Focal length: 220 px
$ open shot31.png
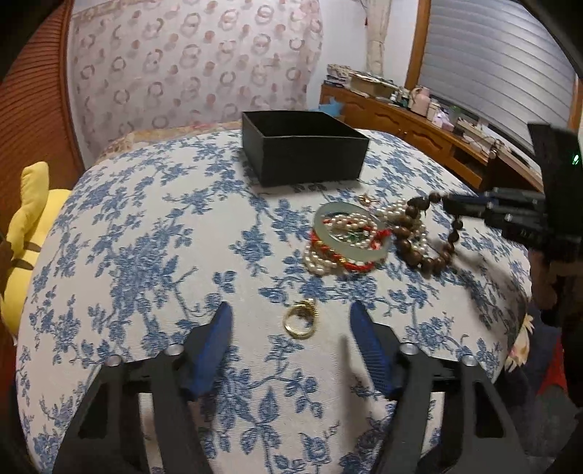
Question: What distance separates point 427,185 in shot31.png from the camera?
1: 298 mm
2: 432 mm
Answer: 1: 298 mm

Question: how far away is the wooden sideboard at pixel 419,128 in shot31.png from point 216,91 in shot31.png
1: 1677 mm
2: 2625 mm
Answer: 1: 1677 mm

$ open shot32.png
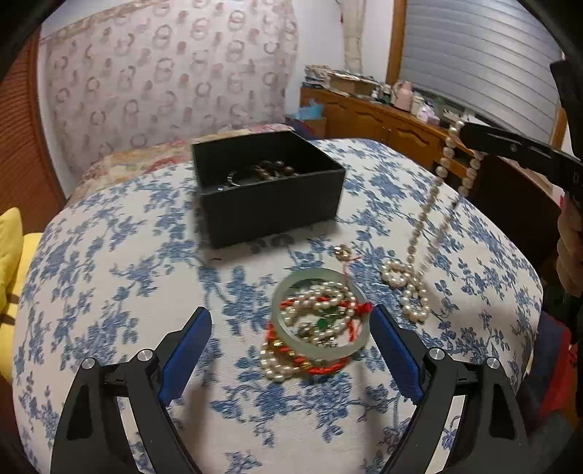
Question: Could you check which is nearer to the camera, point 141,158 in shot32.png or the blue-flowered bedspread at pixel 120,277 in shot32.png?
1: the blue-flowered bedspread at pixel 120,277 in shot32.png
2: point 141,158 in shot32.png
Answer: 1: the blue-flowered bedspread at pixel 120,277 in shot32.png

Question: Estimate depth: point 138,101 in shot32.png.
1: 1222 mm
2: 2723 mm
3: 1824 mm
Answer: 1: 1222 mm

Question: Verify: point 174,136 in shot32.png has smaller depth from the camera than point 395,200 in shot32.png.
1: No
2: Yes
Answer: 1: No

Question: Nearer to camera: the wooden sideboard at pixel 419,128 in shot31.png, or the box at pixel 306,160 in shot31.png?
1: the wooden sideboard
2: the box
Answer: 2: the box

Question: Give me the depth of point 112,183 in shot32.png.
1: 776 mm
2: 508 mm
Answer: 1: 776 mm

